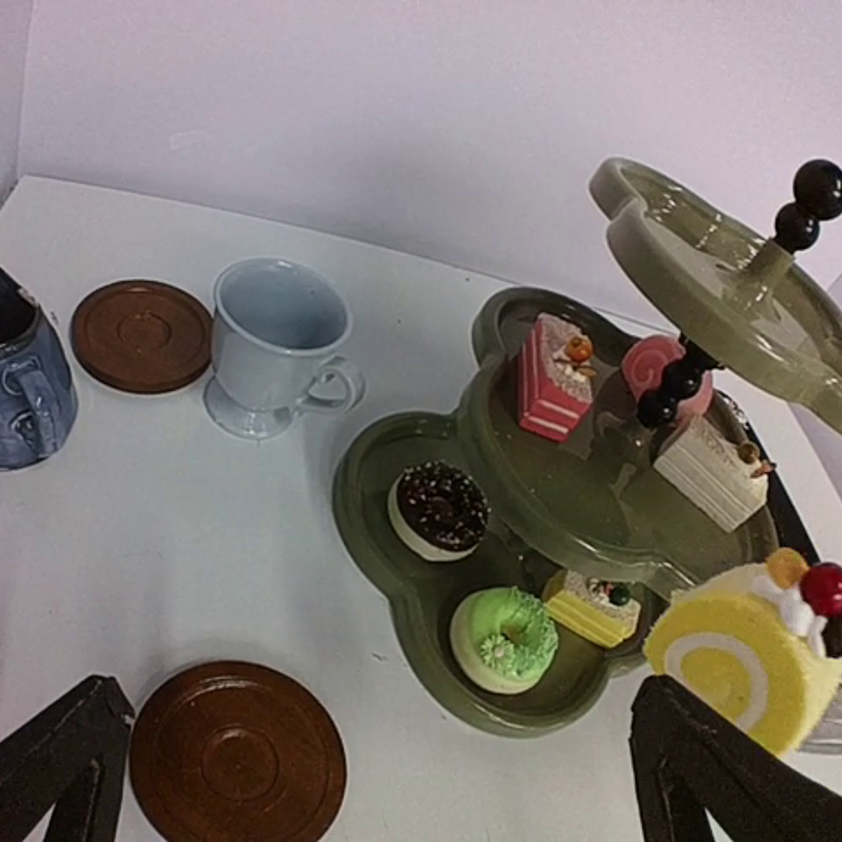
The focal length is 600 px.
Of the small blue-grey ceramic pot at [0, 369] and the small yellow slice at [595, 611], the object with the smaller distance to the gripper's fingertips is the small blue-grey ceramic pot.
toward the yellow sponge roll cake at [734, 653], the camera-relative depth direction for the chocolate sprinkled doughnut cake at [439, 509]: closer
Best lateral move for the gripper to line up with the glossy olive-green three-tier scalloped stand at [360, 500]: left.
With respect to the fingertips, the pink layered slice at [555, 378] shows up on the right side of the frame.
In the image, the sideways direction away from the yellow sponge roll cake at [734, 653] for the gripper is left.
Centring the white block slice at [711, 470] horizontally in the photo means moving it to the left.
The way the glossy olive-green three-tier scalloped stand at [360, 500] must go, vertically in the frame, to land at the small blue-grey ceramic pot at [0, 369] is up.
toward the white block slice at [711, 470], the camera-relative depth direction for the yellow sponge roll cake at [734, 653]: farther
